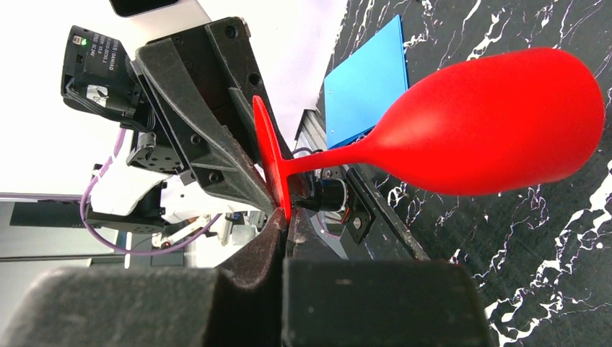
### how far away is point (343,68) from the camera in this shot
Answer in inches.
24.3

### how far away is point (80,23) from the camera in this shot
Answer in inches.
21.9

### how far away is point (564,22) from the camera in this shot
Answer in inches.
11.0

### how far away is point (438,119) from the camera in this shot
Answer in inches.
5.8

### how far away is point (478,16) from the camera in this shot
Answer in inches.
14.2

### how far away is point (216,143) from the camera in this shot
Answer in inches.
6.9

